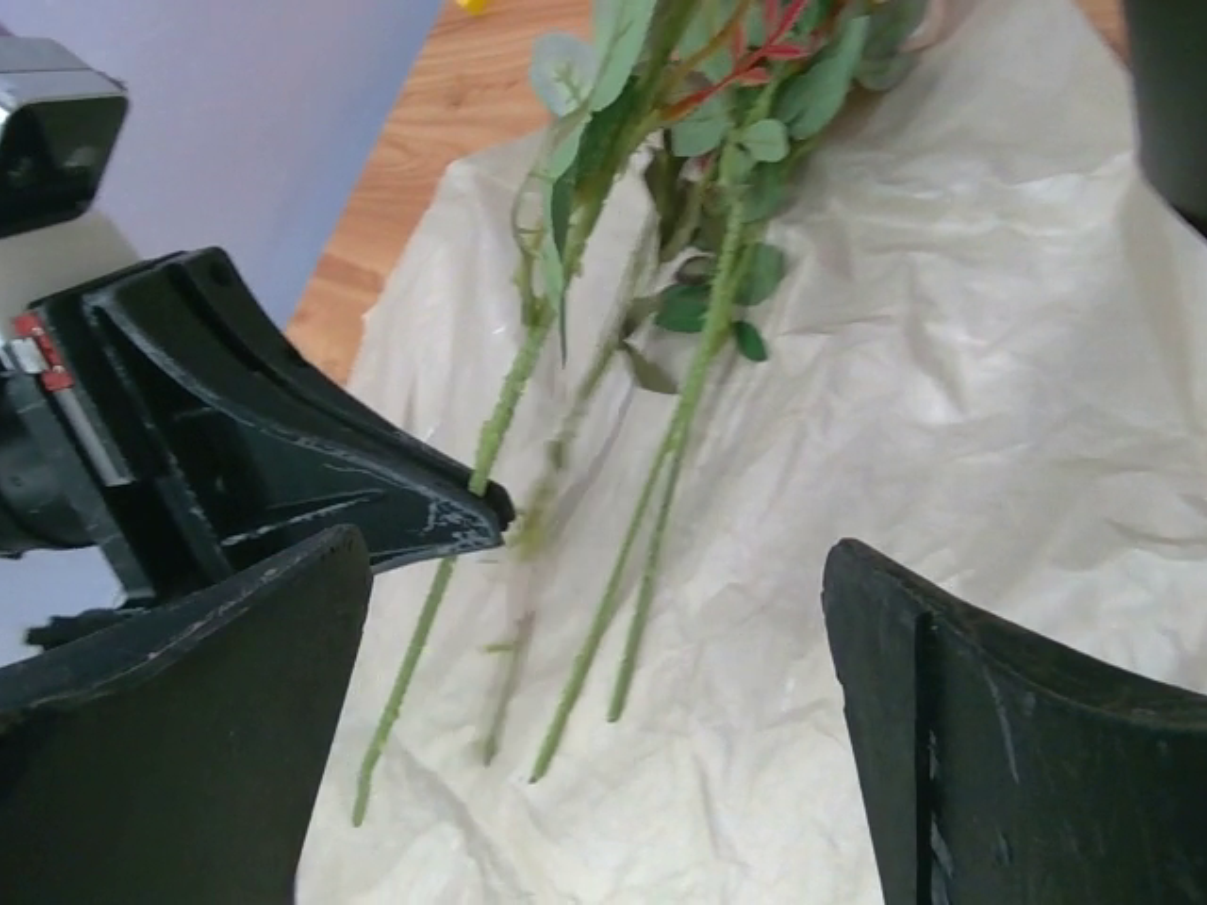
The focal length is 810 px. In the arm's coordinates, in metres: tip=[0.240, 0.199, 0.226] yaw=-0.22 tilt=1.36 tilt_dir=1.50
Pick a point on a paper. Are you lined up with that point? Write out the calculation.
Paper: pixel (1041, 410)
Where the gripper would land if lowered vertically: (937, 685)
Gap right in the picture ≈ 0.056 m
Gap up in the picture ≈ 0.097 m
Picture right, in the arm's axes = (cos(yaw), sin(yaw)) = (cos(-0.22), sin(-0.22)) = (0.976, -0.218)
Picture up, in the arm's axes = (-sin(yaw), cos(yaw)) = (0.218, 0.976)
Move = gap right × picture right + gap up × picture up = 0.056 × (0.976, -0.218) + 0.097 × (0.218, 0.976) = (0.076, 0.082) m
New position = tip + move = (0.240, 0.199) + (0.076, 0.082) = (0.316, 0.281) m
Distance to move = √(0.076² + 0.082²) = 0.112 m
Lined up (within 0.02 m)? 0.112 ≥ 0.02, so no
